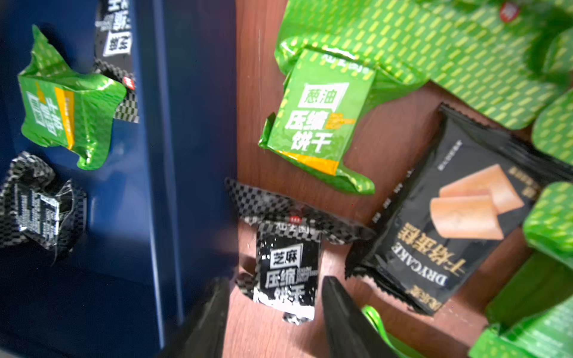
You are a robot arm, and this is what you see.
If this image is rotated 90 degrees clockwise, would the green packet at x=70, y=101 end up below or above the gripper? above
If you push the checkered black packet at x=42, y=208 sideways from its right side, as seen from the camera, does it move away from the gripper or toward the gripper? away from the gripper
